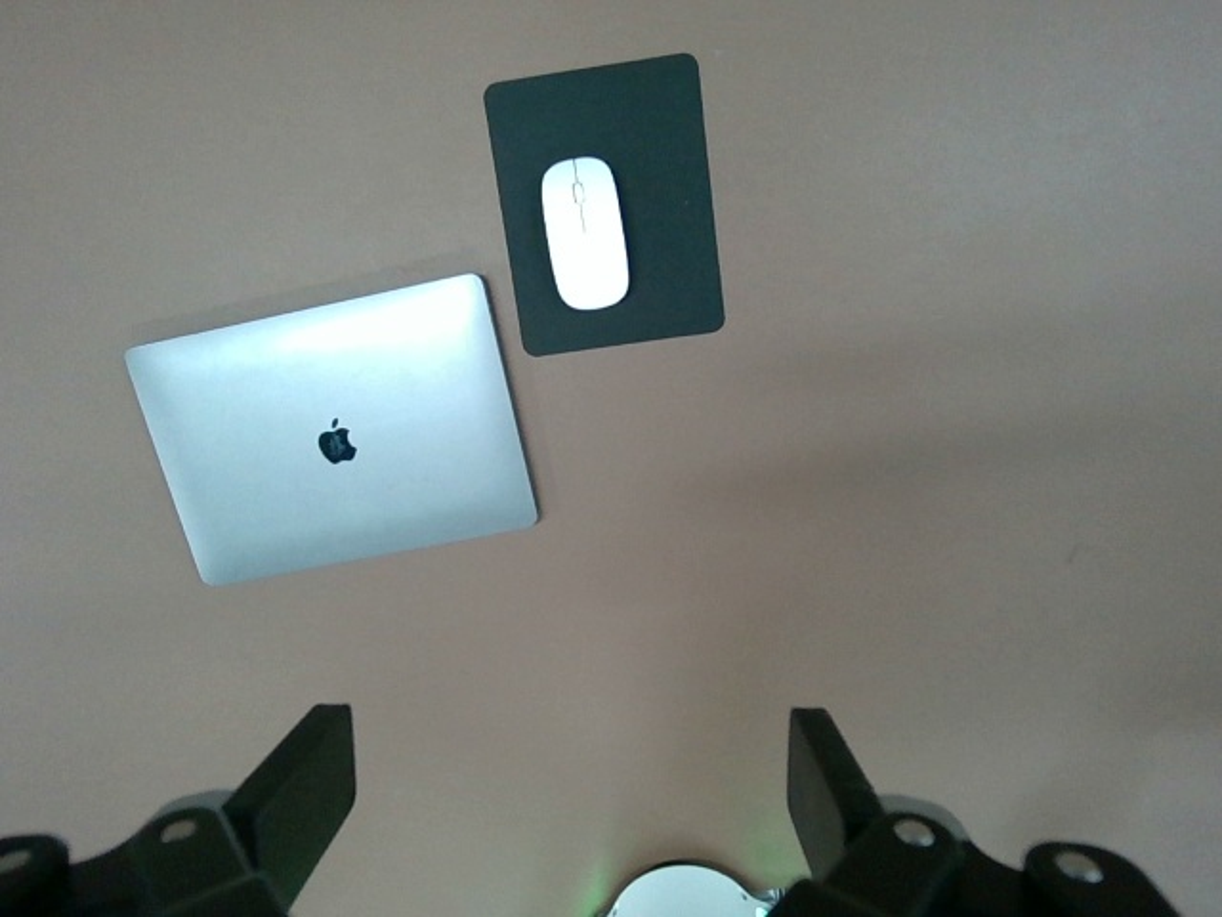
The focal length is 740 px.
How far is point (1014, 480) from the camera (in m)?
0.623
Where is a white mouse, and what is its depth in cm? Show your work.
Pixel: (587, 234)
Opposite edges: (573, 160), (597, 311)
Apparent size = sqrt((597 - 573)**2 + (311 - 160)**2) = 153 px
True size ~ 11.4 cm
Distance = focal length * true size / apparent size = 740 * 11.4 / 153 = 55.1 cm
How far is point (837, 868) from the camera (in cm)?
9.5
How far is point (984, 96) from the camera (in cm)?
55.7
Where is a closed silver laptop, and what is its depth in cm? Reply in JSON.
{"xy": [335, 447], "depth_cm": 61.7}
